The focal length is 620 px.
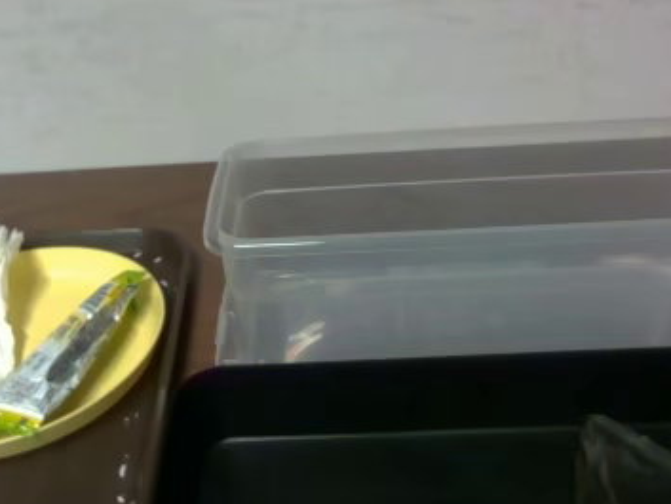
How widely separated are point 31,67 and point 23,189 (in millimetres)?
115

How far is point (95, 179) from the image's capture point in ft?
1.878

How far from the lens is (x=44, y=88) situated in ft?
1.807

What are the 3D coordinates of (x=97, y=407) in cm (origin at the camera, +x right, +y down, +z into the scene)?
(-12.3, 8.1, 30.7)

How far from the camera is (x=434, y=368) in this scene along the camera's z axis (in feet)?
0.977

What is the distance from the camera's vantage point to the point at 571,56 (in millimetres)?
577

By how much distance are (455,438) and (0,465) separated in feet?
0.727

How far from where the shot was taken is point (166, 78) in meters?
0.557

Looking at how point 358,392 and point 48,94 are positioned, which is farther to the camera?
point 48,94

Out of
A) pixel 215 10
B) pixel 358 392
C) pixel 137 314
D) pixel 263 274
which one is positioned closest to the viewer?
pixel 263 274

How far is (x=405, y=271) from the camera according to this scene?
28.3cm

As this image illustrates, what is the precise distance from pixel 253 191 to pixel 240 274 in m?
0.103

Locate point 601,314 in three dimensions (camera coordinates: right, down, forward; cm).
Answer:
(12.4, 2.9, 30.9)

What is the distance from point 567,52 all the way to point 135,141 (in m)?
0.407

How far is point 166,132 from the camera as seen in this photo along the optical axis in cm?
58.2

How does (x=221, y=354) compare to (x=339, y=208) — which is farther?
(x=339, y=208)

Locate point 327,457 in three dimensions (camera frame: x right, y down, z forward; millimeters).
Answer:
(-4, 97, 295)

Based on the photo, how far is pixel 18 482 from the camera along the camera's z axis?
27.7cm

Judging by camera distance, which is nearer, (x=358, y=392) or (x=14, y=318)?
(x=358, y=392)

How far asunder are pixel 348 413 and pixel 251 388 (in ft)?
0.161

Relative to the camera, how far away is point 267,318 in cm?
30.3

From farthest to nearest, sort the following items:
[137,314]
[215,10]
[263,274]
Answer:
[215,10], [137,314], [263,274]

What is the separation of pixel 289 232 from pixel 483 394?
150mm
